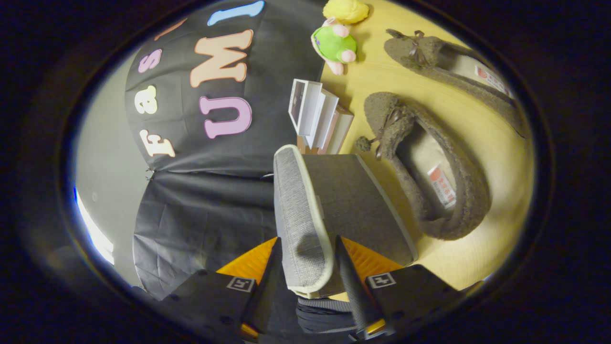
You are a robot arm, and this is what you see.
Q: closer one? the surface at (201, 140) / the storage box at pixel (352, 205)
A: Should be the storage box at pixel (352, 205).
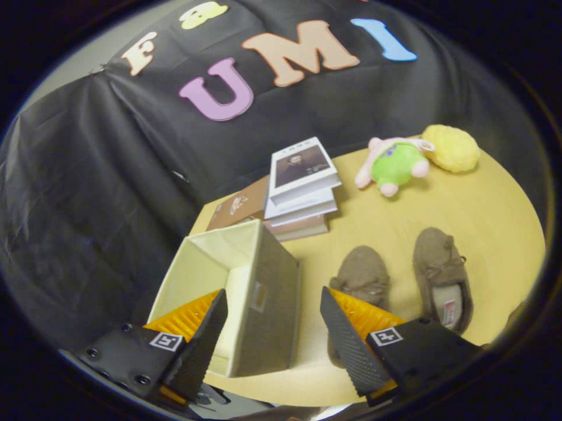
Q: closer one? the surface at (220, 88) / the grey fabric storage box at pixel (270, 293)
A: Should be the grey fabric storage box at pixel (270, 293).
